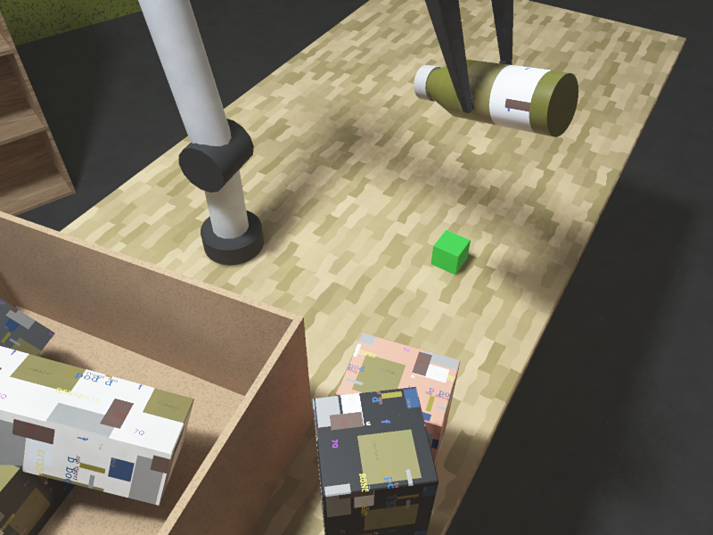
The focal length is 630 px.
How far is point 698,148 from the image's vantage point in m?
2.194

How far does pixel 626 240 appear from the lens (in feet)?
6.156

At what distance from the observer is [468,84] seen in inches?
19.43

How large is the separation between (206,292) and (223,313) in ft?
0.089

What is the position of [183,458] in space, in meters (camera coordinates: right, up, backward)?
(-0.172, -0.190, -0.622)

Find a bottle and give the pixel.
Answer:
[506, 95]

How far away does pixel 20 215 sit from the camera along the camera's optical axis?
6.362ft

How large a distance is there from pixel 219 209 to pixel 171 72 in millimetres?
176

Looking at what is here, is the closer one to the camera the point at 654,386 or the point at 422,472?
the point at 422,472

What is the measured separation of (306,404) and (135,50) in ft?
8.056

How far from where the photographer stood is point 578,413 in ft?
4.841

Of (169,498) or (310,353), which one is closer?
(169,498)

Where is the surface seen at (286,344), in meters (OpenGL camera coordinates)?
(-0.057, -0.063, -0.513)

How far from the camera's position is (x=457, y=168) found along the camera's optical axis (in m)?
0.946

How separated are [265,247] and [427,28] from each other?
2.212 ft

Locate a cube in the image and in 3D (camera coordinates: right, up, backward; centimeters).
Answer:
(450, 251), at (11.7, 1.9, -77.6)

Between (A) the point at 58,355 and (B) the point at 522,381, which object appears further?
(B) the point at 522,381

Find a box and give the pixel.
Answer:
(374, 464)

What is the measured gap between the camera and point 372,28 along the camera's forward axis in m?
1.257

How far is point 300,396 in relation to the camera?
0.593 meters
